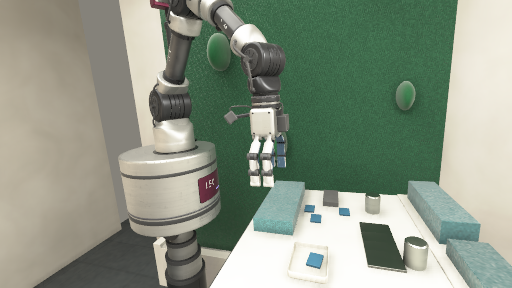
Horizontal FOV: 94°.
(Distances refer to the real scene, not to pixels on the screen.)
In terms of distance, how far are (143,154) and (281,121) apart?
1.848 feet

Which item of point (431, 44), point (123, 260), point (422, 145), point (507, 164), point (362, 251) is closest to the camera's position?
point (362, 251)

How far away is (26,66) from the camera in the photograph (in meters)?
1.734

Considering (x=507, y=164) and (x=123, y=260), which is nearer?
(x=507, y=164)

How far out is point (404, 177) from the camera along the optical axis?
117.6 cm

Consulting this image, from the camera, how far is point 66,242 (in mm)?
2003

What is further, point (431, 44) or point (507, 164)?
point (507, 164)

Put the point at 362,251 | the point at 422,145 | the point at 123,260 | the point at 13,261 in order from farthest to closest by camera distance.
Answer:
the point at 123,260
the point at 13,261
the point at 422,145
the point at 362,251

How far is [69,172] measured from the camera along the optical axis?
202.2 cm

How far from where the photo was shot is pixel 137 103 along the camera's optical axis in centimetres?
181.9

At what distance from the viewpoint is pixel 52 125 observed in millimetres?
1897

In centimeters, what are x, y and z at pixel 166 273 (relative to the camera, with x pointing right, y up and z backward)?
(-36.5, -52.8, -97.6)

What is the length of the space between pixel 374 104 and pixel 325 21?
45.9 cm

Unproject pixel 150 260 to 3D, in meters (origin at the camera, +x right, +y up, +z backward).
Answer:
(-0.884, -0.976, -2.004)

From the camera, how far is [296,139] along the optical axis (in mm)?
1297

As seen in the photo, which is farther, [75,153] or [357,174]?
[75,153]

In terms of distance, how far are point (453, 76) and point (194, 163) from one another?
4.356ft

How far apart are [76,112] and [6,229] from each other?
38.37 inches

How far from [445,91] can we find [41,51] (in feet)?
8.622

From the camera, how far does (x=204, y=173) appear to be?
828mm

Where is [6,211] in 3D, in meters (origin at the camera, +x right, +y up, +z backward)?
(-1.702, -0.461, -1.633)

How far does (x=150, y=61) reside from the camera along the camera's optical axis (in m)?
1.708

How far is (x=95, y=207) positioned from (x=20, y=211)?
1.898 feet
